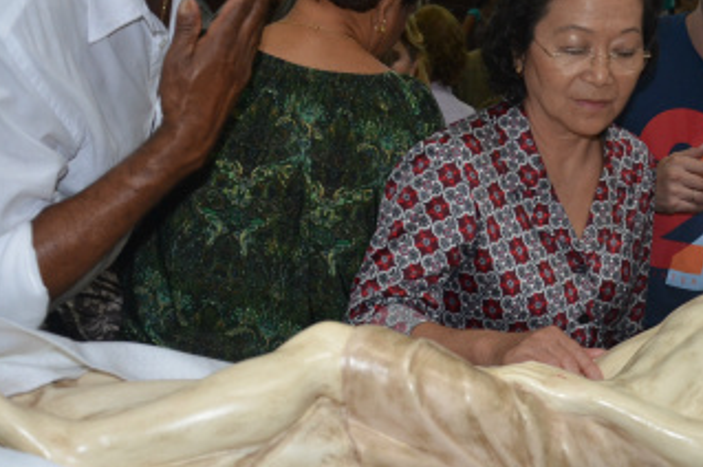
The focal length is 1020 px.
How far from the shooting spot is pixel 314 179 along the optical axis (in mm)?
2126

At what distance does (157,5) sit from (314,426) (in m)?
0.84

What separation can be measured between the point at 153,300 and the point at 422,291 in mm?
615

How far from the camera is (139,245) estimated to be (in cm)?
212

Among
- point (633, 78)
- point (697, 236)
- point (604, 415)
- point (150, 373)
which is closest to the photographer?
point (604, 415)

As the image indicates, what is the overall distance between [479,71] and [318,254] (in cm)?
276

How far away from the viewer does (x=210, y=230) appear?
2.09 metres

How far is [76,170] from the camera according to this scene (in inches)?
63.5

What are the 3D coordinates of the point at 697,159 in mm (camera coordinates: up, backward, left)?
(159, -2142, -747)

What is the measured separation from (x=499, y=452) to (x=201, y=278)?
91cm

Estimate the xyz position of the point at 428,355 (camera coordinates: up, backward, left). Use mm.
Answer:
(-158, -1326, -101)

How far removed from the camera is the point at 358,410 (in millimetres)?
1339

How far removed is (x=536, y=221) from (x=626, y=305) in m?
0.28

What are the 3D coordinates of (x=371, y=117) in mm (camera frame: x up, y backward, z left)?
(247, -2178, -44)

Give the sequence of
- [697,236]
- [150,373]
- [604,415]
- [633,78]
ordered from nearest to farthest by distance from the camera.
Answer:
1. [604,415]
2. [150,373]
3. [633,78]
4. [697,236]

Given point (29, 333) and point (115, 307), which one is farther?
point (115, 307)

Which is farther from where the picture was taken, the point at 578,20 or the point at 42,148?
the point at 578,20

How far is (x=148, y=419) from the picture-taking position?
1.29 meters

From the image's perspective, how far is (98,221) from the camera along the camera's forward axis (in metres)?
1.44

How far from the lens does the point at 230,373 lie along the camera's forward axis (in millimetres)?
1314

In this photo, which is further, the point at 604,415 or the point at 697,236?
the point at 697,236

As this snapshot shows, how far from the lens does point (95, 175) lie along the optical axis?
5.34 ft

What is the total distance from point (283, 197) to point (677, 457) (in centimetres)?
104
